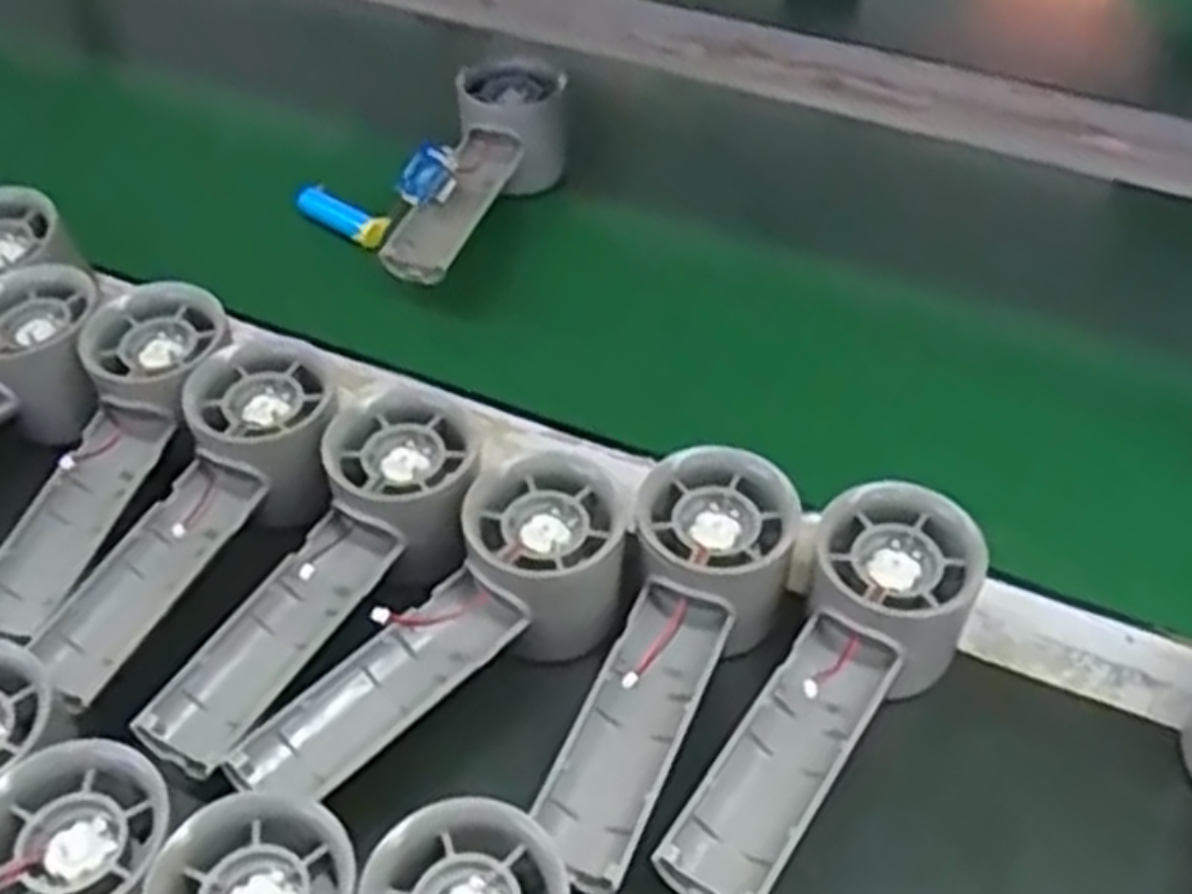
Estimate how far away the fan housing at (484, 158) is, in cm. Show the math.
Endpoints: (545, 60), (421, 284)
Physical span ≈ 13.2 cm
Span in pixels = √((545 − 421)² + (284 − 60)²) = 256 px
Focal length ≈ 1230 px
Depth = focal length × physical span / span in pixels = 1230 × 13.2 / 256 = 63.4 cm
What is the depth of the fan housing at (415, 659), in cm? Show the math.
Endpoints: (610, 474), (317, 799)
Physical span ≈ 15.3 cm
Span in pixels = √((610 − 317)² + (799 − 474)²) = 438 px
Depth = focal length × physical span / span in pixels = 1230 × 15.3 / 438 = 43.0 cm
